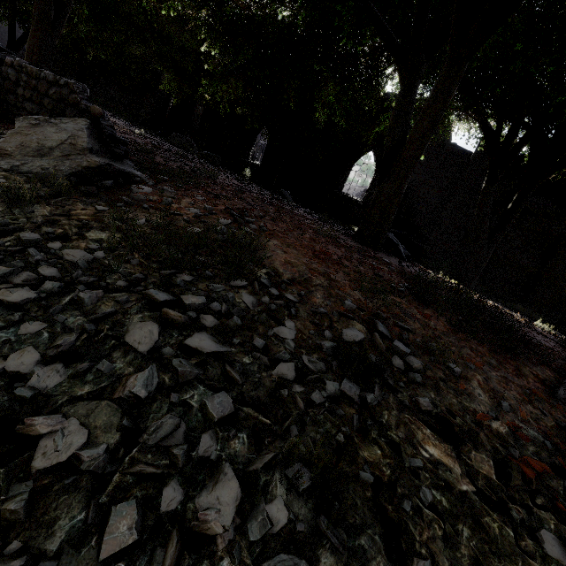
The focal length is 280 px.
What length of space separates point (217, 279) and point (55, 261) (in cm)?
113

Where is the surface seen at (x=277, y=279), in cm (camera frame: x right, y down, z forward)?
(-6, -3, 273)

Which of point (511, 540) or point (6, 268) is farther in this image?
point (6, 268)

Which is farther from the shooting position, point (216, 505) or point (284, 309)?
point (284, 309)

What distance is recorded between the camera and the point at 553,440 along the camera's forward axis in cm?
205

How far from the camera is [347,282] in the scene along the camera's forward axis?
316 centimetres

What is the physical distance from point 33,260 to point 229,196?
2883 mm

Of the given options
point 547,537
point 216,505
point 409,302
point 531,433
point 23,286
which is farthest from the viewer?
point 409,302

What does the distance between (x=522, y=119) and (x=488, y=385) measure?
336 inches

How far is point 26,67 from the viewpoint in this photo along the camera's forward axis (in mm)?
4363

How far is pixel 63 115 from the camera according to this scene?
4.18m

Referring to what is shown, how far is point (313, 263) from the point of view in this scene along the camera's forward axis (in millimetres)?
3264

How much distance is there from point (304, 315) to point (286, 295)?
0.25 meters

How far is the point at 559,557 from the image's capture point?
4.36ft

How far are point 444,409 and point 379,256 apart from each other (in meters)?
3.03

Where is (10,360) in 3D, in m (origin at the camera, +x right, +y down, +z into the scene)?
(-1.25, 0.36, 1.30)

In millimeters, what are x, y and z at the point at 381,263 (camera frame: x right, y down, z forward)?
(1481, -299, 4250)

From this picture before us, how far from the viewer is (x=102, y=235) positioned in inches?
97.2

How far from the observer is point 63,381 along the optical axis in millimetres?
1313

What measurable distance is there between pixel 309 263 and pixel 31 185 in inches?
110

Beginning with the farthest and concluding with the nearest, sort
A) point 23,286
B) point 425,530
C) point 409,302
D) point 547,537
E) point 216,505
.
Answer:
point 409,302 → point 23,286 → point 547,537 → point 425,530 → point 216,505

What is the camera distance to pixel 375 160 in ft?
53.4
